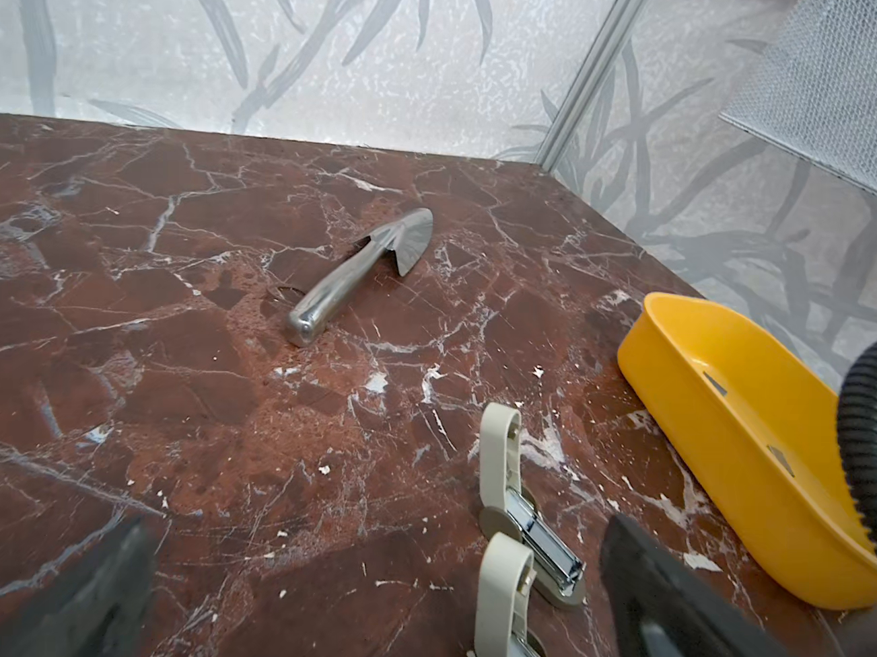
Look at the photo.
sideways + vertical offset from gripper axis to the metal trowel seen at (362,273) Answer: 0.3 inches to the left, 2.9 inches down
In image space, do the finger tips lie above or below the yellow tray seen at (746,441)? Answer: below
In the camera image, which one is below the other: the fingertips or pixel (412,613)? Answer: pixel (412,613)
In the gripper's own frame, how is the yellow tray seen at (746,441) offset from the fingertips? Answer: 10.3 inches to the right, 5.8 inches down, 6.8 inches forward
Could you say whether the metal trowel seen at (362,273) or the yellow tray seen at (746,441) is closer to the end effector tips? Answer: the metal trowel
